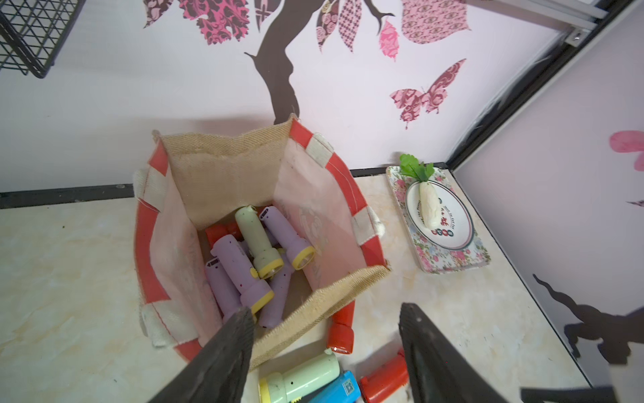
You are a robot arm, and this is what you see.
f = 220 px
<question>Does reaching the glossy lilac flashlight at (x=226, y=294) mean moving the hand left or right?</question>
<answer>Left, judging by the image.</answer>
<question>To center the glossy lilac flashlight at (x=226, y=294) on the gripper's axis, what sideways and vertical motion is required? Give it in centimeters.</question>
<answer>Move the gripper 15.3 cm to the left and 20.4 cm down.</answer>
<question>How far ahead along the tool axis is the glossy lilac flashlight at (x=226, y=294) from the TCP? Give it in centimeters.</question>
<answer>About 18.6 cm.</answer>
